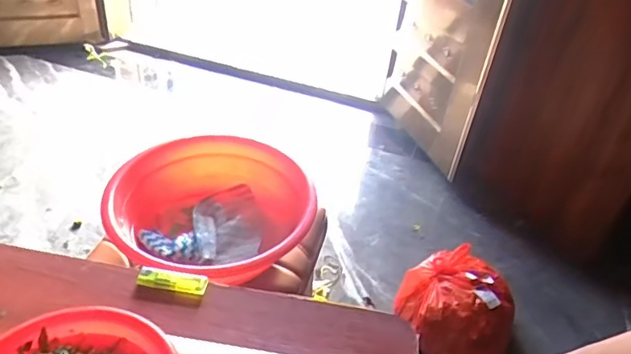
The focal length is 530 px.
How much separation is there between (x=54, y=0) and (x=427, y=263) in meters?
1.934

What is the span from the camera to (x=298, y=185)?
0.919 meters

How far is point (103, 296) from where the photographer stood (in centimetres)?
61.0

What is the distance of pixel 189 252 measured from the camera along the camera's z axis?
82.1cm

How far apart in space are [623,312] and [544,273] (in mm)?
211

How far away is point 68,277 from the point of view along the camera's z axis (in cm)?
62.3

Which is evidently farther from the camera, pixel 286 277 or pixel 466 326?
pixel 466 326

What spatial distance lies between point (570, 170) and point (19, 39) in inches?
96.51

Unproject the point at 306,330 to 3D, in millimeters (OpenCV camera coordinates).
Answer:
(-11, 177, 614)

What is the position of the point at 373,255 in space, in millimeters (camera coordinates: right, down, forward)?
(168, 226, 1527)

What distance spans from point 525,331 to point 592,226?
37.9 cm

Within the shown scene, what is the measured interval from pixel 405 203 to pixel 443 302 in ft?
2.235

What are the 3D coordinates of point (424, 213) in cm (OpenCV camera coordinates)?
(36.8, 12.4, 179.2)

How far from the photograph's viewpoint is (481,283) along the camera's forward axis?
125.1cm

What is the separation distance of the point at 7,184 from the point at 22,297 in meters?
1.050

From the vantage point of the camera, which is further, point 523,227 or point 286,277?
point 523,227

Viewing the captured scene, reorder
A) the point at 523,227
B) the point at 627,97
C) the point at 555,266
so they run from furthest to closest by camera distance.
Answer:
the point at 523,227, the point at 555,266, the point at 627,97

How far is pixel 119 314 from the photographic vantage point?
554 millimetres

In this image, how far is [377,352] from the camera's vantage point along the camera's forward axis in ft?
1.965

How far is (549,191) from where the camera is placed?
1.532 meters

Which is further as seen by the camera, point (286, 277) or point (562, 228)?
point (562, 228)

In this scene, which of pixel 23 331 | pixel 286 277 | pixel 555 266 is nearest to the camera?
pixel 23 331

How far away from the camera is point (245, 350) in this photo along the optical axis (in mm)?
564
